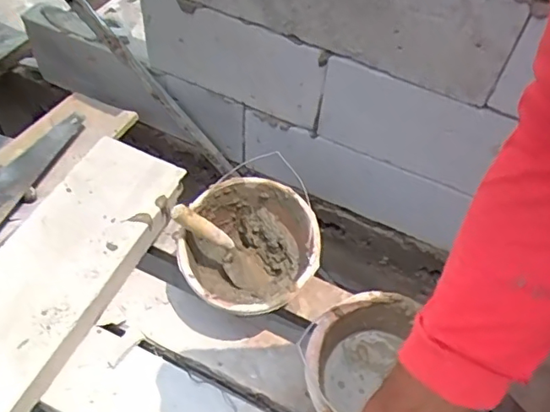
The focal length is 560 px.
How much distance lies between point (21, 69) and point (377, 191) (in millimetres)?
942

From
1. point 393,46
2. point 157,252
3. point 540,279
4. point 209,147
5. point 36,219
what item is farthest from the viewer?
point 209,147

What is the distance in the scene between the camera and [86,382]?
0.938m

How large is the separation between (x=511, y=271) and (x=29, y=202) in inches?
37.82

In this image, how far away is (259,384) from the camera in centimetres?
97.7

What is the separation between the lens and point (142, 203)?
1.061 m

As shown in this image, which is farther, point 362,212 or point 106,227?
point 362,212

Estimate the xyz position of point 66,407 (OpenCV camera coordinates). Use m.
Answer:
(-0.342, 0.330, 0.913)

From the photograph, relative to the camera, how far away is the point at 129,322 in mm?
1008

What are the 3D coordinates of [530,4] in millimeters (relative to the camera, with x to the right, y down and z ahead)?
(355, -280, 777)

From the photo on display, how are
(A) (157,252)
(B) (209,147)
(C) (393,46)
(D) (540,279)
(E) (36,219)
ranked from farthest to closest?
(B) (209,147)
(A) (157,252)
(E) (36,219)
(C) (393,46)
(D) (540,279)

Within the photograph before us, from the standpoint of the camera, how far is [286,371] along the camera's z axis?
98.2cm

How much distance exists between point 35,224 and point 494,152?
84.7 cm

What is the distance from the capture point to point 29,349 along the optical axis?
2.912ft

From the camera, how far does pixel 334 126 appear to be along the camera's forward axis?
1.113 metres

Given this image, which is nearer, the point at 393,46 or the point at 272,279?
the point at 393,46

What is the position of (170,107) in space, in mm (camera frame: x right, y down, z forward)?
(-231, -217, 1228)

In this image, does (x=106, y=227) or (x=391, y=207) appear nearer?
(x=106, y=227)

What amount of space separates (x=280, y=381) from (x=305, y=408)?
63 mm

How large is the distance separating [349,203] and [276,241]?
10.60 inches

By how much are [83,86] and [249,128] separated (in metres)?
0.446

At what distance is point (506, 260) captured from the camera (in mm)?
356

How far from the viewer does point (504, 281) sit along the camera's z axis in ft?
1.180
